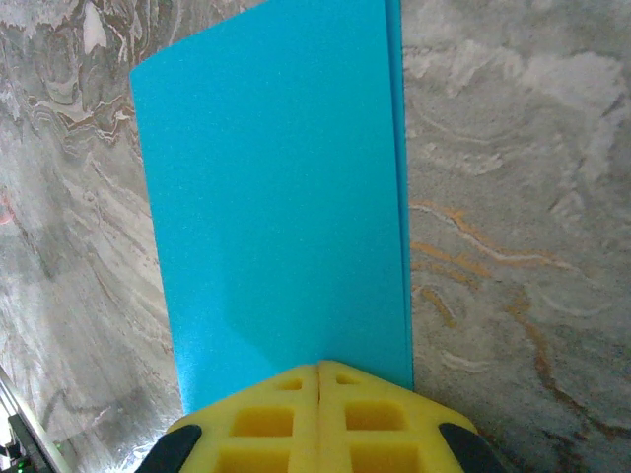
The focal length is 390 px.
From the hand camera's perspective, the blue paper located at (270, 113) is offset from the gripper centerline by 2.4 inches up.
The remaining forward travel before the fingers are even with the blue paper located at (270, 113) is 0.9 inches.
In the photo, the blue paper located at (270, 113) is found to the left of the gripper.
